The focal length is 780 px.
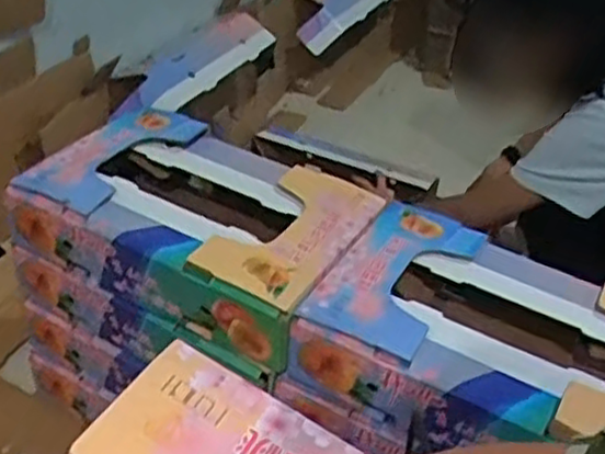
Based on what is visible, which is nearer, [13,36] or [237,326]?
[237,326]

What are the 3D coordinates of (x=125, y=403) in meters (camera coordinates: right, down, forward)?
(-0.091, 0.090, 0.403)

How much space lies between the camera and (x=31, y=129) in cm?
134.9

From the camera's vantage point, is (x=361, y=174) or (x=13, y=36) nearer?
(x=13, y=36)

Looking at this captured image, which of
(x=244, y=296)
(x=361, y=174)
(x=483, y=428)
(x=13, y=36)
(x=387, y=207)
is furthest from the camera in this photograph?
(x=361, y=174)

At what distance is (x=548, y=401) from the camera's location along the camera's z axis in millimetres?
747

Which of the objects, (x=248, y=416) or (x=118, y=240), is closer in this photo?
(x=248, y=416)

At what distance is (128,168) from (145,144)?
0.045m

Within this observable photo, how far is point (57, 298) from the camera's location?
103.0 cm

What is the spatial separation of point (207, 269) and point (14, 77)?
64.9cm

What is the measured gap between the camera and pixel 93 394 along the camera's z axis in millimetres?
1114

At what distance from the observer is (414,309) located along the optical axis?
840 mm

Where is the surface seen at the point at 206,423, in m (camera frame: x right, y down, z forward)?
(-0.050, 0.103, 0.409)

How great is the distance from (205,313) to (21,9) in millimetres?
655

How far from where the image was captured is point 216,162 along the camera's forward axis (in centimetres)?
105.6

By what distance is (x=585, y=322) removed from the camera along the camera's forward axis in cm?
85.5

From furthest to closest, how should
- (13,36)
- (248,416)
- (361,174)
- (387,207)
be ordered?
(361,174), (13,36), (387,207), (248,416)

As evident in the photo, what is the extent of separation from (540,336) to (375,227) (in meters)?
0.249

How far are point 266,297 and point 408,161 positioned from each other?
171.7 cm

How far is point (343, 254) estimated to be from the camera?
0.903m

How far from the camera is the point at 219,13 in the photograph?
1610 mm

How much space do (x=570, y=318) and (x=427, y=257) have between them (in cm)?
17.2

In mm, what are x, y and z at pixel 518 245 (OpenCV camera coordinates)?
(369, 31, 1318)
